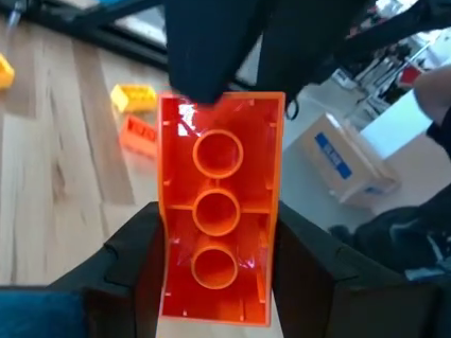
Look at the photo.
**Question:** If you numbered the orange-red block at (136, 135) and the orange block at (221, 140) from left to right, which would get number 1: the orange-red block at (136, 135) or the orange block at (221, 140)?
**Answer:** The orange-red block

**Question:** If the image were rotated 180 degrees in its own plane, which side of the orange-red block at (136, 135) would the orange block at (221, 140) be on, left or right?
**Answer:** Left

